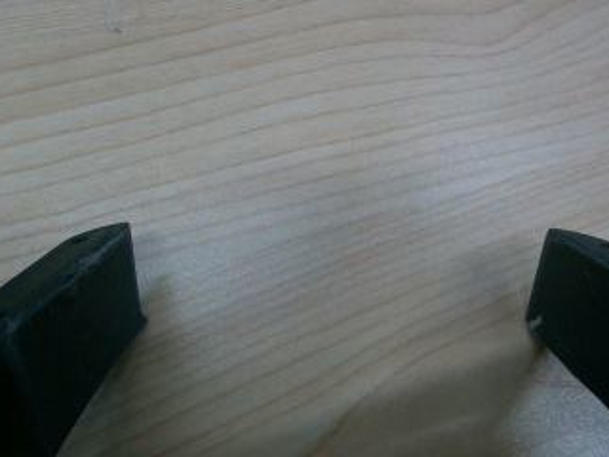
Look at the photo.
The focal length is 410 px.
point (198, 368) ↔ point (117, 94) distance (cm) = 9
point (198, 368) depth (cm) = 11
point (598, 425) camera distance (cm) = 11
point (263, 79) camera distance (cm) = 14
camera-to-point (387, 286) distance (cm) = 12
